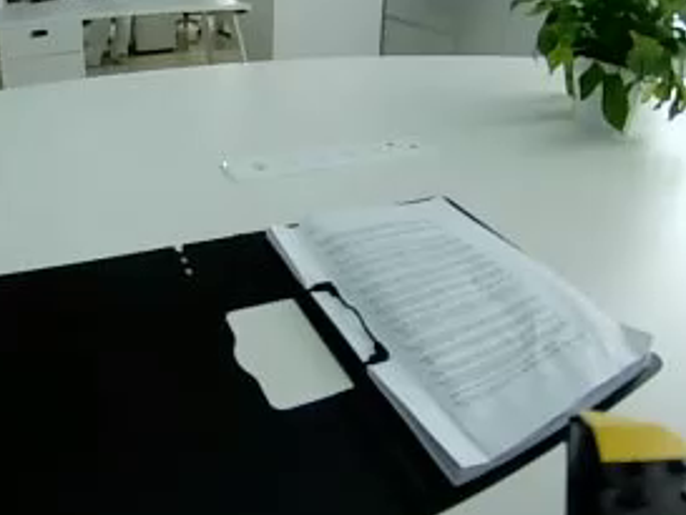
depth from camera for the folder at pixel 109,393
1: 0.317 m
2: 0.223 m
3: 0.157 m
1
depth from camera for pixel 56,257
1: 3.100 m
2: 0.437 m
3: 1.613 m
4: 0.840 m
2
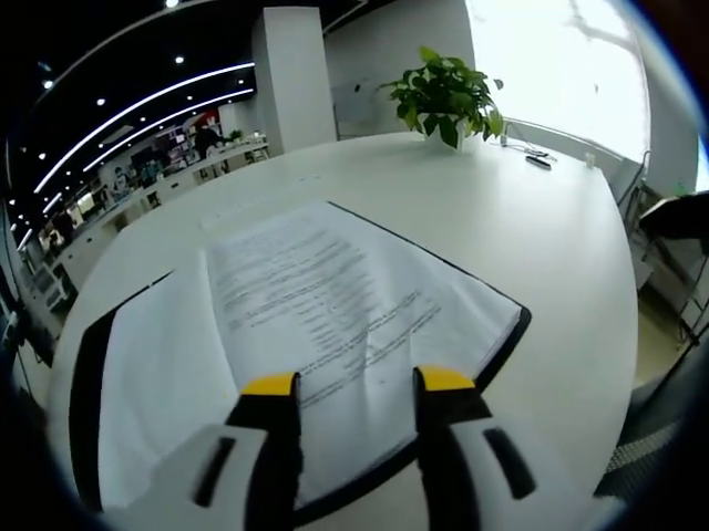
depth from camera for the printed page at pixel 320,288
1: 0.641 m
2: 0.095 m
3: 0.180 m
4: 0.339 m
3
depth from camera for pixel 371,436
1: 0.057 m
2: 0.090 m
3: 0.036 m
2
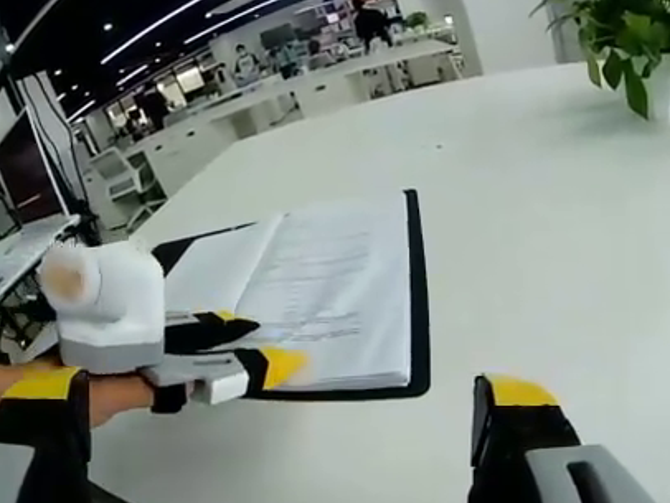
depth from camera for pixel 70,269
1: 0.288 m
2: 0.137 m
2
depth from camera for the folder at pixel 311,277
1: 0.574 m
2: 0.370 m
2
